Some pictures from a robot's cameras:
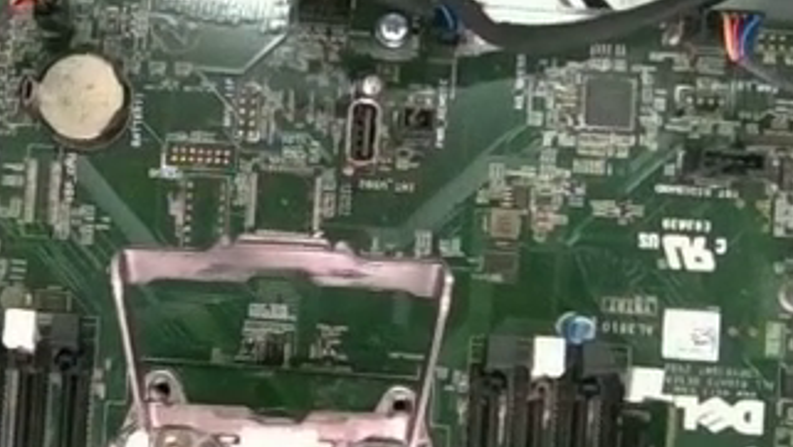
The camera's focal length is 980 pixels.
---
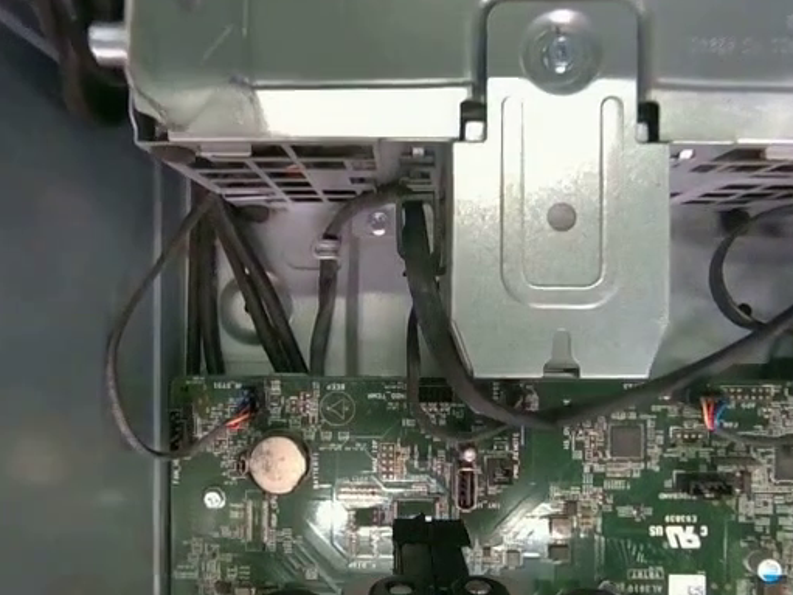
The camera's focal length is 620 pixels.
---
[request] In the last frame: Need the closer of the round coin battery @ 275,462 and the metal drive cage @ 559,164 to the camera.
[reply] metal drive cage
